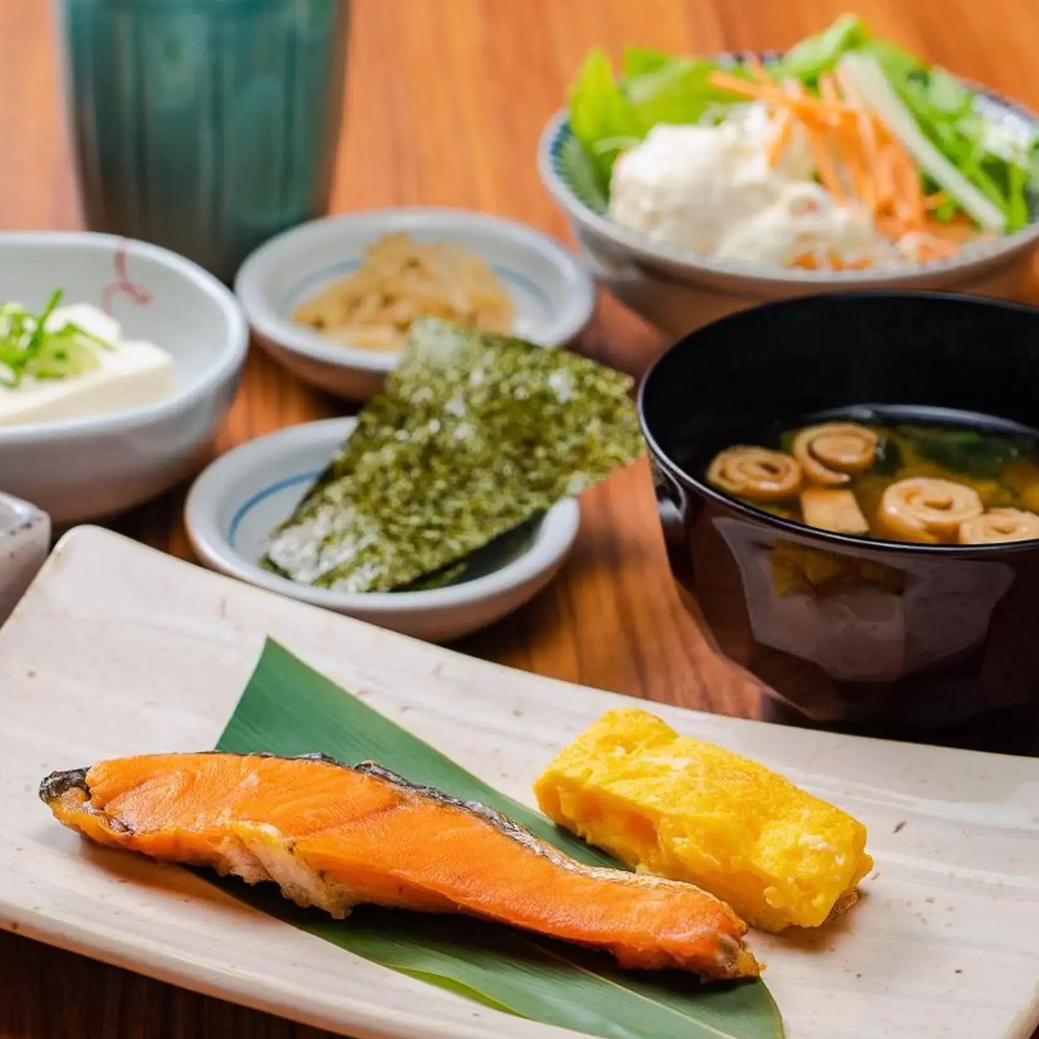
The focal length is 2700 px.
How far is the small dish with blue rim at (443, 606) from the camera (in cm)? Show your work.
Edge pixels: (207, 465), (543, 587)
Physical size: about 7.9 cm
Size in pixels = sqrt((543 - 207)^2 + (587 - 465)^2) = 357 px
Distance = focal length * physical size / size in pixels = 2700 * 7.9 / 357 = 59.7 cm
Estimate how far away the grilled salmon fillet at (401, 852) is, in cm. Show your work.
Edge pixels: (40, 788), (727, 906)
Physical size: about 12.3 cm
Size in pixels = sqrt((727 - 40)^2 + (906 - 788)^2) = 697 px
Distance = focal length * physical size / size in pixels = 2700 * 12.3 / 697 = 47.6 cm
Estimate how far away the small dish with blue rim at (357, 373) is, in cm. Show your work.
Edge pixels: (250, 333), (564, 249)
Physical size: about 8.6 cm
Size in pixels = sqrt((564 - 250)^2 + (333 - 249)^2) = 325 px
Distance = focal length * physical size / size in pixels = 2700 * 8.6 / 325 = 71.4 cm
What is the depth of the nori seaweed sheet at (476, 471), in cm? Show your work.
Edge pixels: (520, 337), (346, 592)
Physical size: about 7.0 cm
Size in pixels = sqrt((520 - 346)^2 + (592 - 337)^2) = 309 px
Distance = focal length * physical size / size in pixels = 2700 * 7.0 / 309 = 61.2 cm
